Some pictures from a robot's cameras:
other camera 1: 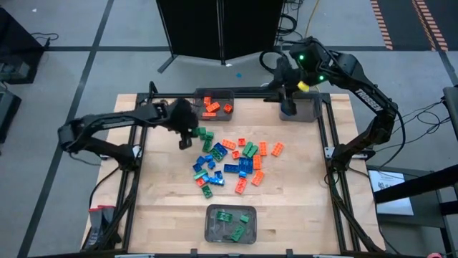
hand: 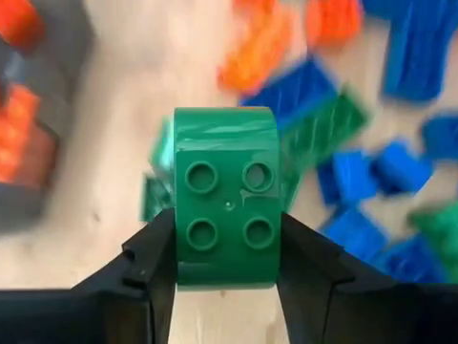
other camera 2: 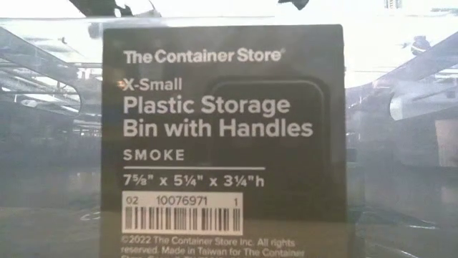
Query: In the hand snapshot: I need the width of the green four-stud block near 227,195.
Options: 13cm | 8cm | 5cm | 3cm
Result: 3cm
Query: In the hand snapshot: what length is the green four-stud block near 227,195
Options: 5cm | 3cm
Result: 5cm
